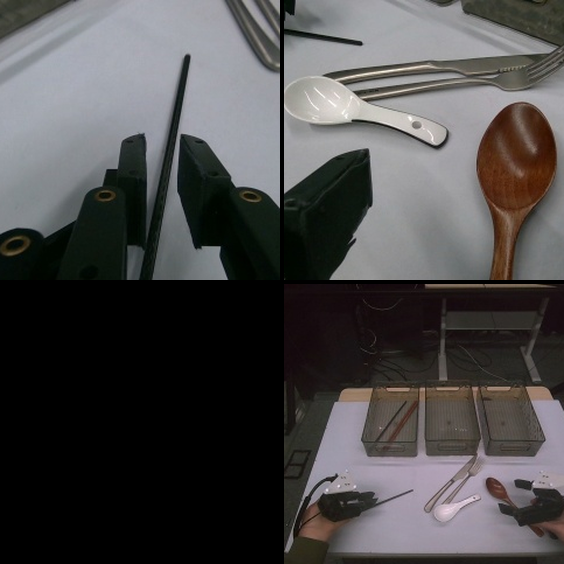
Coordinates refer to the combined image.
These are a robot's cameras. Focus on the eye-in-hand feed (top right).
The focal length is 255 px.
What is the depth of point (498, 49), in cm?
22.3
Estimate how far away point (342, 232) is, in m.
0.066
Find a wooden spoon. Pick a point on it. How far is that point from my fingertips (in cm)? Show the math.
Where the fingertips would meet: at (480, 154), depth ~ 11.2 cm
Wooden spoon: at (516, 158), depth ~ 13.5 cm
Forward = object depth - fingertip depth = 13.5 - 11.2 = 2.3 cm
Right of the fingertips ~ 2.1 cm
Down from the fingertips ~ 0.3 cm
Distance = sqrt(forward**2 + right**2 + down**2) = sqrt(2.3**2 + 2.1**2 + 0.3**2) = 3.1 cm
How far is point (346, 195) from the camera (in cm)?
6.7
